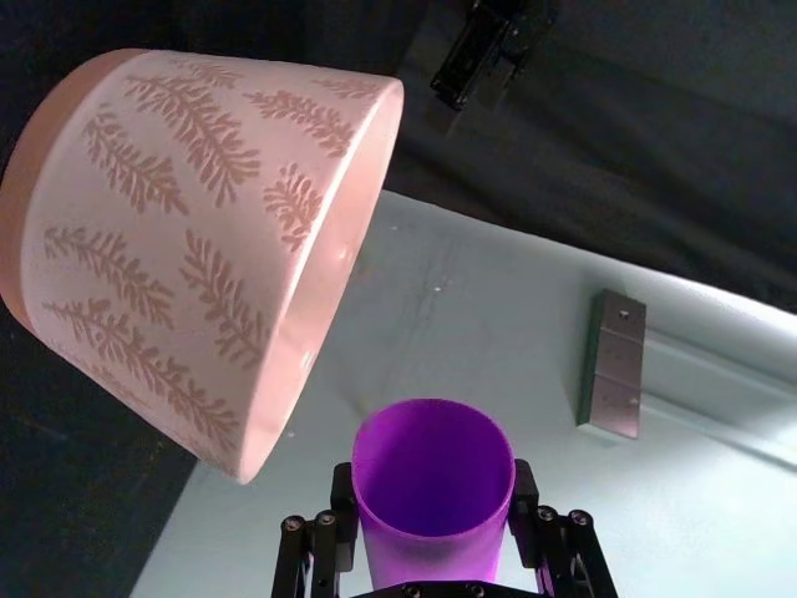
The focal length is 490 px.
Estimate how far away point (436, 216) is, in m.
0.932
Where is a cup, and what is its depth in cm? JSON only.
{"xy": [189, 196], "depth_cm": 10.4}
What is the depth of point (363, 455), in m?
0.160
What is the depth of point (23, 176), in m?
0.113
